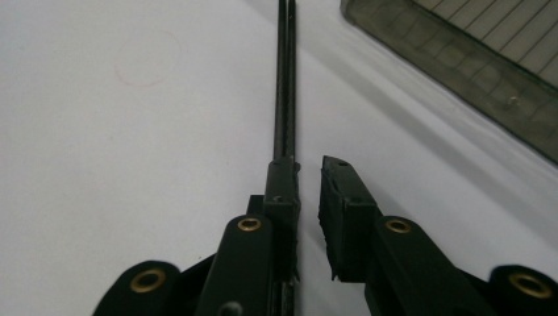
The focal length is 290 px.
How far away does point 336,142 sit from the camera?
0.136 m

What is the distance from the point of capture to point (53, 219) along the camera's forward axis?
13.5cm

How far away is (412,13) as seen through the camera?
0.412 ft

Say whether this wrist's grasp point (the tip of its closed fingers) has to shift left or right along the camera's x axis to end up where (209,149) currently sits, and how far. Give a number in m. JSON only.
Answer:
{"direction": "left", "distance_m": 0.043}

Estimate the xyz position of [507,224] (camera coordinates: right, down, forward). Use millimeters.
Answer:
(94, 27, 116)

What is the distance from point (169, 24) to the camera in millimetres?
172

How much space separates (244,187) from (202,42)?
91mm

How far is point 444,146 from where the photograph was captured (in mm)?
130

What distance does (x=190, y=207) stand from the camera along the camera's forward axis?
0.132 meters

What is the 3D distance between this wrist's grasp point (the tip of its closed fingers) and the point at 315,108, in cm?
4.5

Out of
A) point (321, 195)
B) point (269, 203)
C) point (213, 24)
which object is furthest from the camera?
point (213, 24)

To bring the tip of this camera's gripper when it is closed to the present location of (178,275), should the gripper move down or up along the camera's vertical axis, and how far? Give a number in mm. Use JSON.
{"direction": "down", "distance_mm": 18}

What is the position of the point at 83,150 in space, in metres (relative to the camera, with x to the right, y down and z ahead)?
(-0.101, -0.004, 0.147)

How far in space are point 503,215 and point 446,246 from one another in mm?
28

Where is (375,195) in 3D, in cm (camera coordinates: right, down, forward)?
(4.3, 1.7, 12.6)

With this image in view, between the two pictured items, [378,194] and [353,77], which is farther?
[353,77]

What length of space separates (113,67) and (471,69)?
0.602ft

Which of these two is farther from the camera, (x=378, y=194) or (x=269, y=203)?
(x=378, y=194)

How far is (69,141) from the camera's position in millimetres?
150

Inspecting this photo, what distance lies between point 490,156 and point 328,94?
0.078m

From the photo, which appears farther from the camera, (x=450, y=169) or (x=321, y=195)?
(x=450, y=169)

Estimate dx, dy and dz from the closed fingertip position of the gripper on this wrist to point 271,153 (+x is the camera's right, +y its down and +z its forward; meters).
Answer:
(-0.012, -0.009, 0.025)

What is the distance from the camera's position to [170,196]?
13.4 cm

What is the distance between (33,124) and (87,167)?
1.81 inches

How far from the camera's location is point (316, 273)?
0.384 ft

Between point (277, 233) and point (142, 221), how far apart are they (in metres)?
0.084

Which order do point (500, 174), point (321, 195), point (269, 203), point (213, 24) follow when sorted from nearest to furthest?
point (269, 203) < point (321, 195) < point (500, 174) < point (213, 24)
